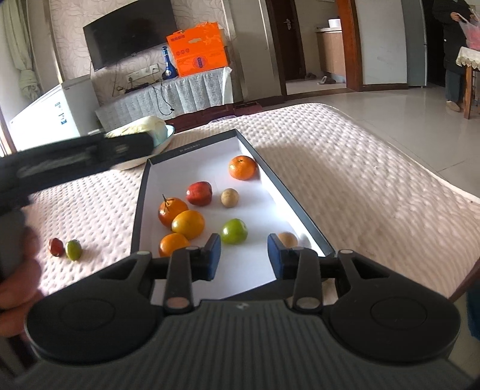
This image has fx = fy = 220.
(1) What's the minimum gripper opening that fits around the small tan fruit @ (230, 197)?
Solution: Approx. 2.4 cm
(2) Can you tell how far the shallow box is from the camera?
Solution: Approx. 30.5 cm
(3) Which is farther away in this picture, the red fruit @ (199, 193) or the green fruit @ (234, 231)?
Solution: The red fruit
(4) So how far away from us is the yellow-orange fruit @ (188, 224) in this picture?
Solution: Approx. 23.6 cm
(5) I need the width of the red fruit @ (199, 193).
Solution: Approx. 3.5 cm
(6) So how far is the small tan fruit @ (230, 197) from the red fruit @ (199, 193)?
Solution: Approx. 4.0 cm
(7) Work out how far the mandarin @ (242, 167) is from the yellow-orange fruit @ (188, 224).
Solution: Approx. 11.9 cm
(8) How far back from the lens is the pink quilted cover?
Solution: Approx. 27.0 cm
